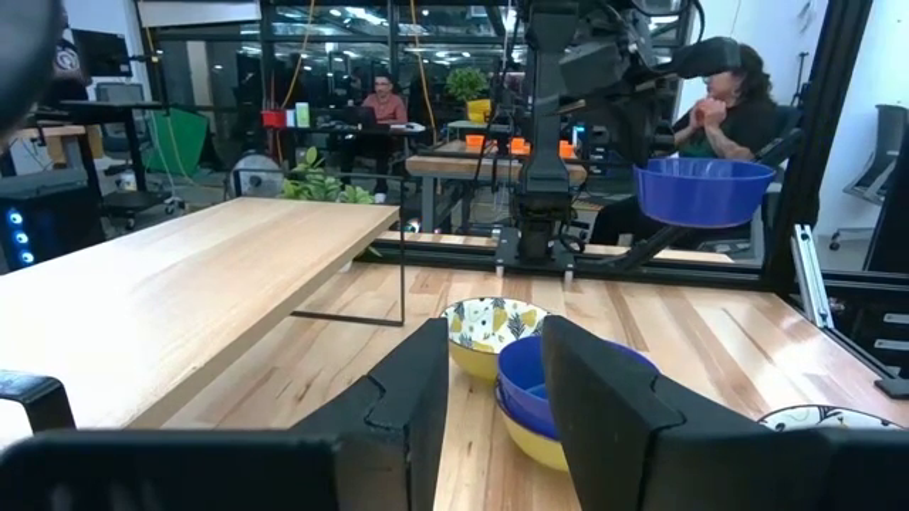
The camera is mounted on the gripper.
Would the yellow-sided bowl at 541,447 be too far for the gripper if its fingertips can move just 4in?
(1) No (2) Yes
2
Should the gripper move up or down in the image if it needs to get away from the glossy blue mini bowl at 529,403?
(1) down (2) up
2
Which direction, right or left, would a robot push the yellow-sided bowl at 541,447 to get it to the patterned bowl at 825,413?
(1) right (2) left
1
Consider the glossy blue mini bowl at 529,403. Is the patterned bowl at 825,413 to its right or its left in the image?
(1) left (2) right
2
